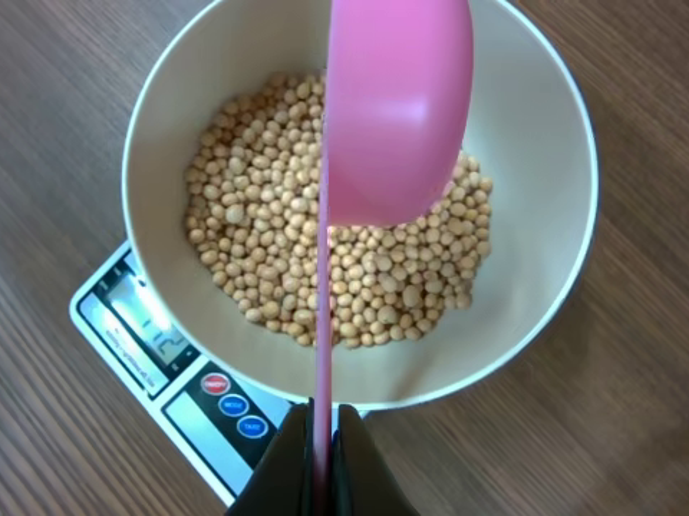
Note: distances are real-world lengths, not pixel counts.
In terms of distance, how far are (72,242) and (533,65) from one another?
254 millimetres

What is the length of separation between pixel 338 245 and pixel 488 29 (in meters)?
0.105

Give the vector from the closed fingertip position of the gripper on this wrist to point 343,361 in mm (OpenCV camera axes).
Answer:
(4, 8, 99)

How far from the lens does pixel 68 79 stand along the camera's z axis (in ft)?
0.922

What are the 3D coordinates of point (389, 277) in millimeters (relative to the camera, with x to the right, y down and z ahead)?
(19, 8, 203)

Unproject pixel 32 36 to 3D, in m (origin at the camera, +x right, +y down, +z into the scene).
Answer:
(-0.200, -0.142, 0.286)

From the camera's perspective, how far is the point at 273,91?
21.8 centimetres

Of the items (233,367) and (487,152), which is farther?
(487,152)

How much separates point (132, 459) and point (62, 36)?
0.262 metres

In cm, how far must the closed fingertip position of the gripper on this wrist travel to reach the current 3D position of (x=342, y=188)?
5.7

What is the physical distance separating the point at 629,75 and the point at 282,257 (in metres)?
0.236

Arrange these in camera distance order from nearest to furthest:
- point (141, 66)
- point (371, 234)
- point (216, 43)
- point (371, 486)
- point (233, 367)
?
point (371, 486) → point (233, 367) → point (216, 43) → point (371, 234) → point (141, 66)

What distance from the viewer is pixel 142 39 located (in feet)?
0.936

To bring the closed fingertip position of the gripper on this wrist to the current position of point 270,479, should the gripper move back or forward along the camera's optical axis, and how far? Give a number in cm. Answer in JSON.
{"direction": "back", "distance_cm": 3.1}

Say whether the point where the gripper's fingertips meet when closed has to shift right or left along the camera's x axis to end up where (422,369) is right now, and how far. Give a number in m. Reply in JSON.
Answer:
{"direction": "right", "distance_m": 0.034}

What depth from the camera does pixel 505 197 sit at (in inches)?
8.33

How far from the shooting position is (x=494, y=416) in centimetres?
25.0

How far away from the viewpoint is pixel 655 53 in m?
0.282

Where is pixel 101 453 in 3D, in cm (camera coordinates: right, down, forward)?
(-13.3, 10.7, 24.6)

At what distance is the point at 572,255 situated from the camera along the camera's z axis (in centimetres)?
16.2

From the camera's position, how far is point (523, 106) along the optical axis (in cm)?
18.8

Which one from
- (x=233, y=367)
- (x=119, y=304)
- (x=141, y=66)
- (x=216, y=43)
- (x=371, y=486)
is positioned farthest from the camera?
(x=141, y=66)

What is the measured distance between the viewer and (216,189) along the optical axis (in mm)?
201

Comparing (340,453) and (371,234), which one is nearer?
(340,453)

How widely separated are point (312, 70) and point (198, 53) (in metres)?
0.059

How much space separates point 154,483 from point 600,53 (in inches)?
13.97

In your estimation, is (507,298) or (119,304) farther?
(119,304)
